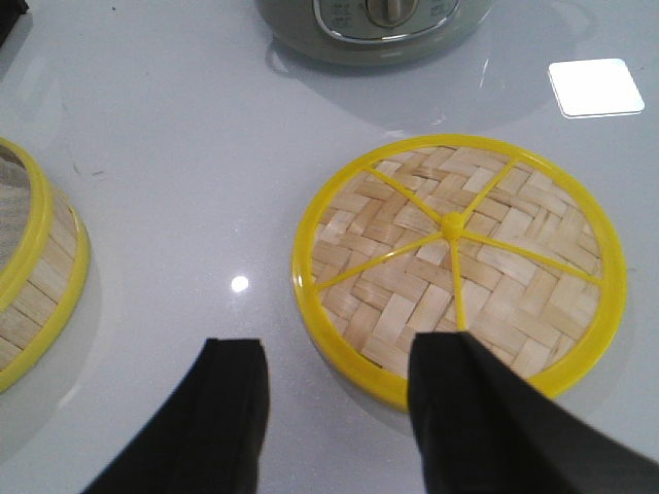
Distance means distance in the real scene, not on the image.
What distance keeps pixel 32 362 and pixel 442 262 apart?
0.28 meters

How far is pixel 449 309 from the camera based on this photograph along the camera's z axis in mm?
308

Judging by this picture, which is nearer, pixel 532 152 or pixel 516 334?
pixel 516 334

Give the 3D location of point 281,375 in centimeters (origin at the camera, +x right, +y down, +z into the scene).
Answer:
(-2.9, 9.1, 33.1)

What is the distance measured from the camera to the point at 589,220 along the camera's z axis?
1.144 feet

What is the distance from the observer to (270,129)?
0.46 m

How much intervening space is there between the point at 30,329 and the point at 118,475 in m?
0.32

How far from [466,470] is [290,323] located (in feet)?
0.93

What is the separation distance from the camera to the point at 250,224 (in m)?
0.40

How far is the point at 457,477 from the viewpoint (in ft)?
0.24

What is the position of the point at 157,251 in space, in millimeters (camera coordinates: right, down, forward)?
(-132, 13, 396)

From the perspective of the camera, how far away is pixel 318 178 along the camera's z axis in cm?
42.4

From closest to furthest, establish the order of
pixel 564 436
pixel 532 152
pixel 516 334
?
1. pixel 564 436
2. pixel 516 334
3. pixel 532 152

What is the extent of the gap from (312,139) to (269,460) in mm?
265

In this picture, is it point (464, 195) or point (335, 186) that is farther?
point (335, 186)

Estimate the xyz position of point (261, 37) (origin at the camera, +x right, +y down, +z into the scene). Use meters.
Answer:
(-0.069, -0.210, 0.543)

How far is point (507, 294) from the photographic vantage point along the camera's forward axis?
0.31 metres

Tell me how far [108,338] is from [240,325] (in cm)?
9.3

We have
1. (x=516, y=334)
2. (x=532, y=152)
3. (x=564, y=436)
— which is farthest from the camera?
(x=532, y=152)

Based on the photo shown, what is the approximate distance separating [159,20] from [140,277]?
0.34m

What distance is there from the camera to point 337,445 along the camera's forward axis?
0.30 m

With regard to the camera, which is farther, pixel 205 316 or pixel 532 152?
pixel 532 152

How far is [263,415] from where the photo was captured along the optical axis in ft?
0.33
